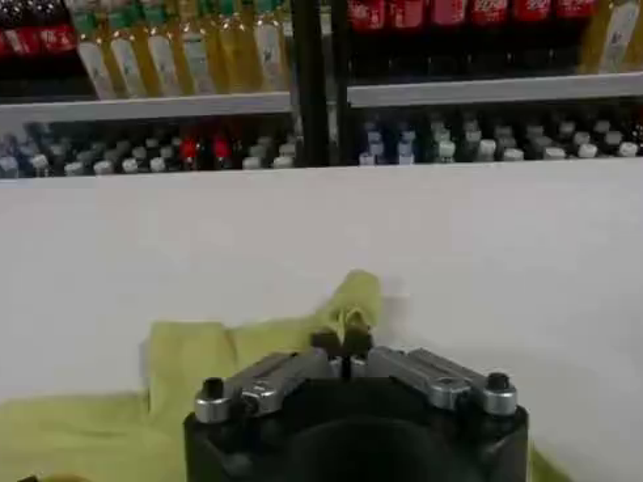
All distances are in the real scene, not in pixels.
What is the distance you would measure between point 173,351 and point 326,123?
64.4 cm

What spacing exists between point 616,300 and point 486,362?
9.1 centimetres

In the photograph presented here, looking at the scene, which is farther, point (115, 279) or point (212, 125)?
point (212, 125)

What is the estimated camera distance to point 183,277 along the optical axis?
0.29m

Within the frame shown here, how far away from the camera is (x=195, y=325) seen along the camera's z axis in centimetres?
24.6

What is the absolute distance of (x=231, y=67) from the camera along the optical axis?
0.87 meters

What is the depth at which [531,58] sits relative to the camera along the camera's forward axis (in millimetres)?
800

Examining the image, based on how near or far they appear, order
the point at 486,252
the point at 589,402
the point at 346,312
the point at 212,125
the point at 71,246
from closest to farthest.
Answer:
the point at 589,402 → the point at 346,312 → the point at 486,252 → the point at 71,246 → the point at 212,125

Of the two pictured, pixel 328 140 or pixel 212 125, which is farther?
pixel 212 125

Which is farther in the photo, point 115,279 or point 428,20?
point 428,20

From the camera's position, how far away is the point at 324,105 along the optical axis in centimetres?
78.8

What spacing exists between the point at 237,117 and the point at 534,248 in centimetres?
93.5

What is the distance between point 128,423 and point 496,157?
89.7 centimetres

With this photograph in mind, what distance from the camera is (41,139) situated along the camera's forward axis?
3.722 feet

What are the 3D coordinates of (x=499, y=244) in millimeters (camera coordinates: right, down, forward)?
(119, 2, 287)

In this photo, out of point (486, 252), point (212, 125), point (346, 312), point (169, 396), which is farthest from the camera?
point (212, 125)

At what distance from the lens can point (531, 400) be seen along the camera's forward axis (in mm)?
189

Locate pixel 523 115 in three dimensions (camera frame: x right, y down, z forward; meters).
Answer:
(0.477, -0.295, 1.015)

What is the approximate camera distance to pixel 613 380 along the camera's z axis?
0.19 meters

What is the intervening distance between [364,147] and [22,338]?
0.87m

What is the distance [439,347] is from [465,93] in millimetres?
716

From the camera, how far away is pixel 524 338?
8.62 inches

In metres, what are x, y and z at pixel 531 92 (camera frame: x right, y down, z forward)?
(0.391, -0.277, 0.801)
